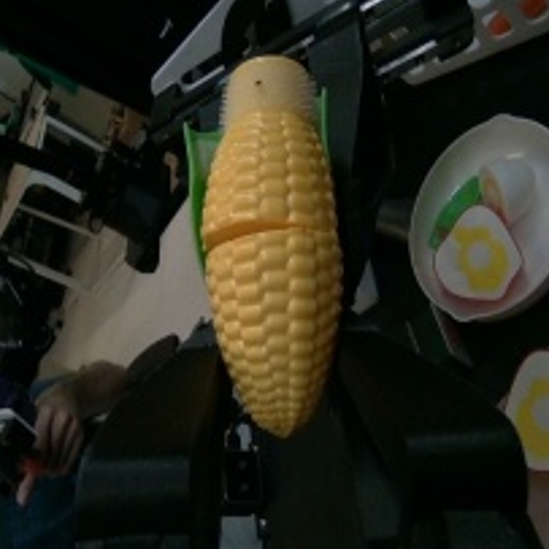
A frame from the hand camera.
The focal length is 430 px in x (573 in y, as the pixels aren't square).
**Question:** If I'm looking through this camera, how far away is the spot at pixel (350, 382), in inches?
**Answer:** Close to 4.0 inches.

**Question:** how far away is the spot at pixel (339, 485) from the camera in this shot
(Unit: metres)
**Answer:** About 0.400 metres from the camera.

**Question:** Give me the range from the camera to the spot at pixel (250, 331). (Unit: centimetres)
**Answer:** Estimated at 9.7 centimetres.

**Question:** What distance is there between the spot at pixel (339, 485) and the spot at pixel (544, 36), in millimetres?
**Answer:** Looks like 338 millimetres.

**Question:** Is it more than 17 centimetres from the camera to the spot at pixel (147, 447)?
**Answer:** no

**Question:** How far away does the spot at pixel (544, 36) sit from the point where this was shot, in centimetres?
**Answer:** The depth is 36.0 centimetres.

